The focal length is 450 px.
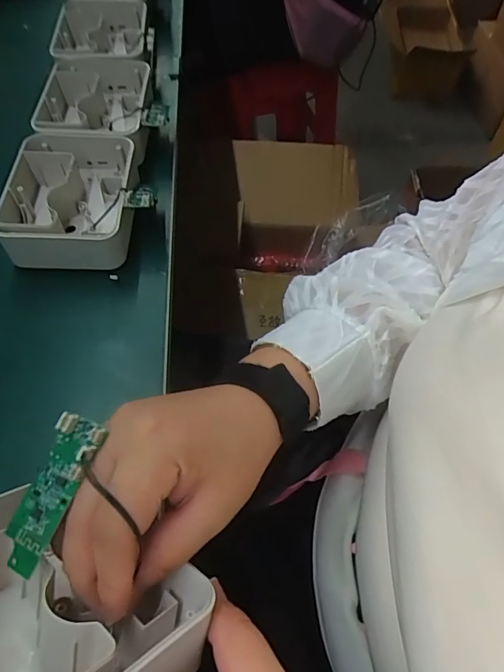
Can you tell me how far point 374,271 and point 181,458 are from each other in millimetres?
194

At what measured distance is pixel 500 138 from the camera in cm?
146.1

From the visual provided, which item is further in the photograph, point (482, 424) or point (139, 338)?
point (139, 338)

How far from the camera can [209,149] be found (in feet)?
2.952

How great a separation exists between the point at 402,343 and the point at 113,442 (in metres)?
0.208

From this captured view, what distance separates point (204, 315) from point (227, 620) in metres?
0.597

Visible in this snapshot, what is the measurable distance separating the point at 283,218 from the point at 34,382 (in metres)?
0.818

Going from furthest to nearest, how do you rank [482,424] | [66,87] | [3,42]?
[3,42] → [66,87] → [482,424]

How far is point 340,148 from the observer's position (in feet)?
3.050

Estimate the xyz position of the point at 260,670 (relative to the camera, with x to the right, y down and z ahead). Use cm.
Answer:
(0.4, 14.3, 19.4)

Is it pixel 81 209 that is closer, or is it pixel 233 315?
pixel 81 209

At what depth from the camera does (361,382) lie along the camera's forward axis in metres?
0.304

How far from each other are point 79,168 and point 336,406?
33.7 centimetres

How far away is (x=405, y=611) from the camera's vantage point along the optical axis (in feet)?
0.804

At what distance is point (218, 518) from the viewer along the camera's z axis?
0.717ft

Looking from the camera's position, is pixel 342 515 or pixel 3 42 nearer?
pixel 342 515

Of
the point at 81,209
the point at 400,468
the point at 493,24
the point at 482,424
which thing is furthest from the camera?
the point at 493,24

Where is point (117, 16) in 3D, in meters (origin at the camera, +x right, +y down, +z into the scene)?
(-0.165, -0.392, 0.554)

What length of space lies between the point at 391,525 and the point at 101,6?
25.18 inches

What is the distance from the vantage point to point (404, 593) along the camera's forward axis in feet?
0.806

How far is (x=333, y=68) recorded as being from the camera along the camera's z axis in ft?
3.517

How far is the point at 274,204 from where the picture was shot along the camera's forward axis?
40.13 inches

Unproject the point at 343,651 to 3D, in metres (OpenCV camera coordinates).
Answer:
(0.064, 0.220, 0.315)
